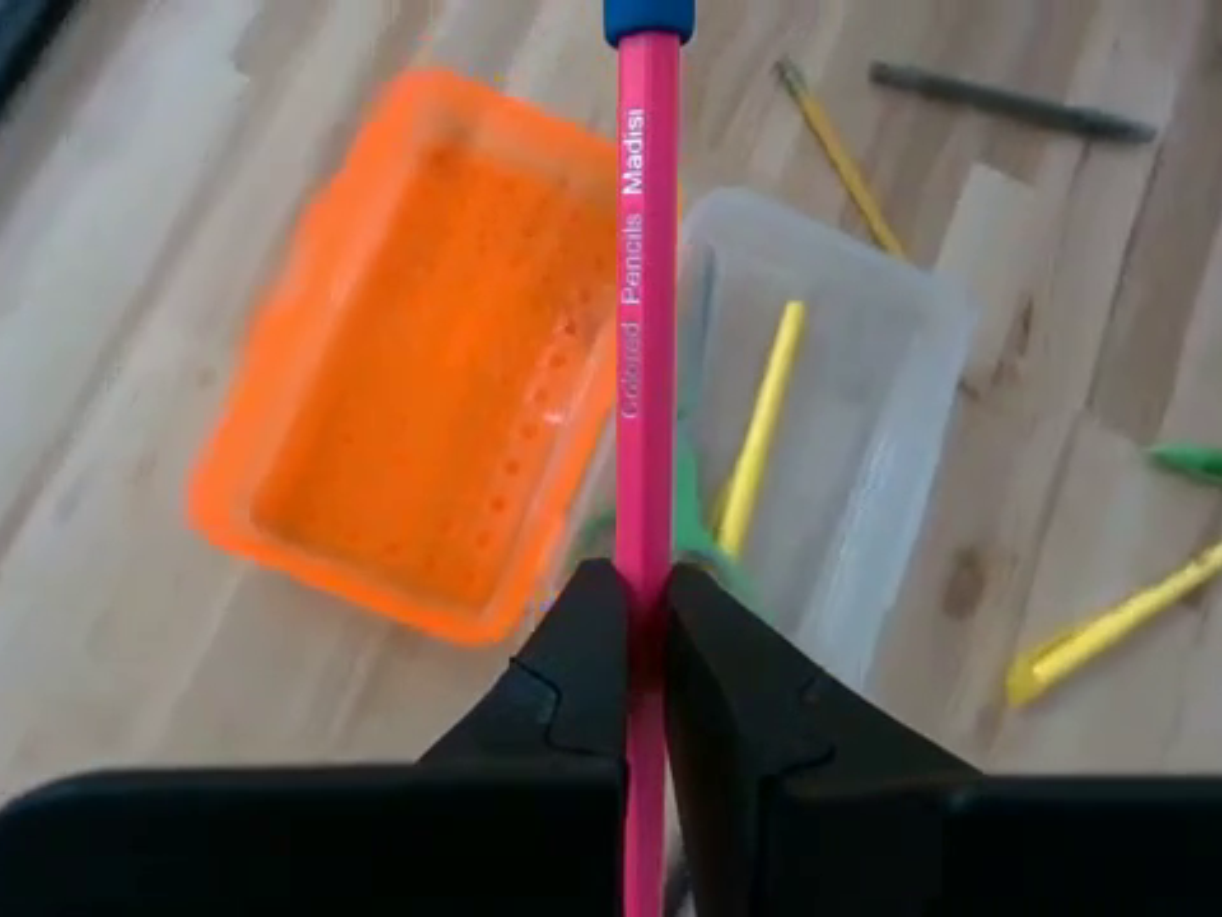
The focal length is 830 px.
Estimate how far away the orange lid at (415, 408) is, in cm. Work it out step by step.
Real span: about 21.7 cm
Opposite edges: (343, 593), (533, 110)
Span in pixels = sqrt((533 - 343)^2 + (593 - 110)^2) = 519 px
Depth = focal length * real span / span in pixels = 830 * 21.7 / 519 = 34.7 cm
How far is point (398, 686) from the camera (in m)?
0.336
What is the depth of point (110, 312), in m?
0.347
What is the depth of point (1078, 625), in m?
0.375
